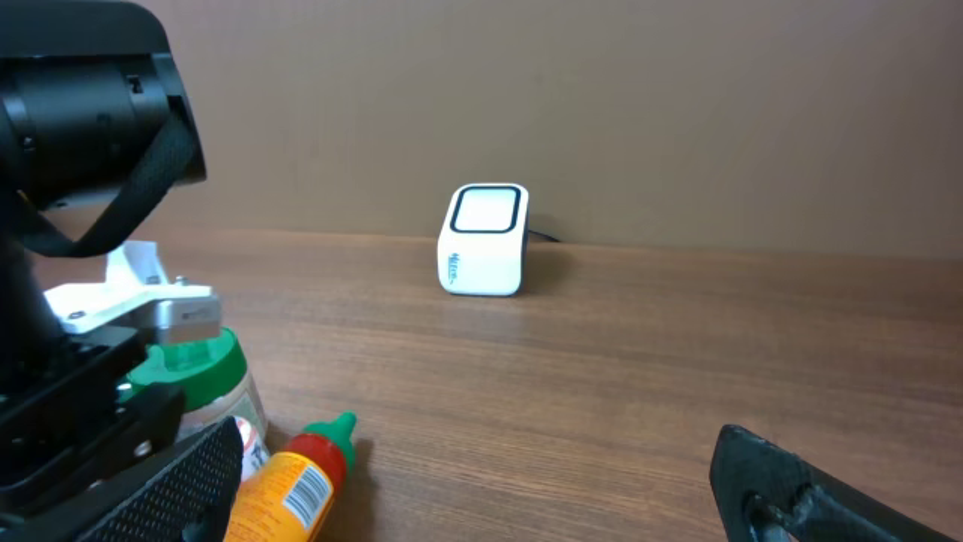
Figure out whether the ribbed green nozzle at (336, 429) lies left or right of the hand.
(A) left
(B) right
A
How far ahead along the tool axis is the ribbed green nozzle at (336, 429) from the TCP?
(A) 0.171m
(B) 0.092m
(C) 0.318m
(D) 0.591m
A
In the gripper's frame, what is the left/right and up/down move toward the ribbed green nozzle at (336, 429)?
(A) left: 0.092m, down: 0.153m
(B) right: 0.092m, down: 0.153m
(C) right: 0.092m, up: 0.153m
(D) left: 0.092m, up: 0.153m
A
